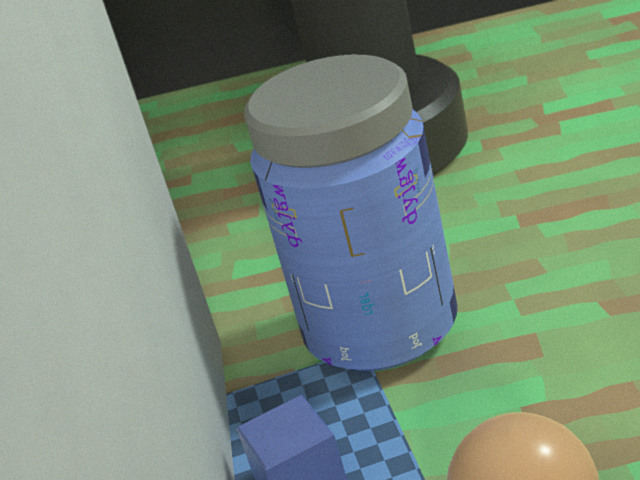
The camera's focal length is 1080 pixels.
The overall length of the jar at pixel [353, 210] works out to 113 mm.
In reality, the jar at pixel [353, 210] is 58 mm wide.
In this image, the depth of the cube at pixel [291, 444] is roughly 337 mm.
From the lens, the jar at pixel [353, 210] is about 351 mm away.
